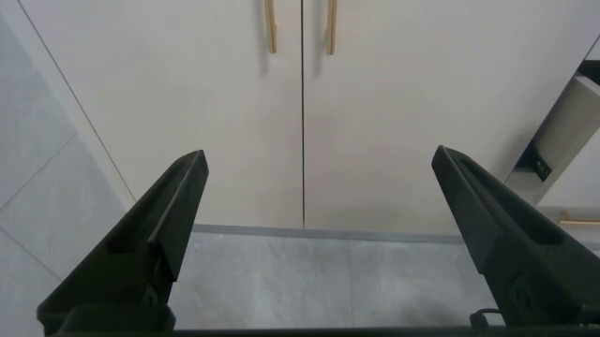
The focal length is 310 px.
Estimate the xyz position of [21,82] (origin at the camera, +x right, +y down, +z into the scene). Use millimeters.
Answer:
(-376, -124, 418)

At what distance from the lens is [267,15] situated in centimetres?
37.3

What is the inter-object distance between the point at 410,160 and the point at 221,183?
13.84 inches

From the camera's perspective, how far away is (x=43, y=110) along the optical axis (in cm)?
45.3

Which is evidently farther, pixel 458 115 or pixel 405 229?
pixel 405 229

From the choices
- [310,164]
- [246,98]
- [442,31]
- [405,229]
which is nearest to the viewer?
[442,31]

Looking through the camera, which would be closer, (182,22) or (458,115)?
(182,22)

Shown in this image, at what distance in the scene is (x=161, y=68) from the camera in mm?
438

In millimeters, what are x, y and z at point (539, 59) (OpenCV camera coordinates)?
(333, -157, 417)

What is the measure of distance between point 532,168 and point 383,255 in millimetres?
357

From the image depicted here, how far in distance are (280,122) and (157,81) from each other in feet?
0.627

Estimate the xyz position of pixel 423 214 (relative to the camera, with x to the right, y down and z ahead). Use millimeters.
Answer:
(267, 88, 650)

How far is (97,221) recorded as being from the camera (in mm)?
566

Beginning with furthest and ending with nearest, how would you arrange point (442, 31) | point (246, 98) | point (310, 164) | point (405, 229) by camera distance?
point (405, 229)
point (310, 164)
point (246, 98)
point (442, 31)

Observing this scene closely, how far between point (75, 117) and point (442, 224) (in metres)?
0.726

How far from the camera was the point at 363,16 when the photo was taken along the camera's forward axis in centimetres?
38.3

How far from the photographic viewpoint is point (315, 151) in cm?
53.7

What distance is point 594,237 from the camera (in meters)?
0.693

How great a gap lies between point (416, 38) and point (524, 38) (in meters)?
0.141

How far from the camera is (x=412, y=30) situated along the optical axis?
1.293 feet

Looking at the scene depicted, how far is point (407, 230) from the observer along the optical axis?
0.685m

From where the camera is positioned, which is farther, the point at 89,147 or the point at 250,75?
the point at 89,147

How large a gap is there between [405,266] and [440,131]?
14.40 inches
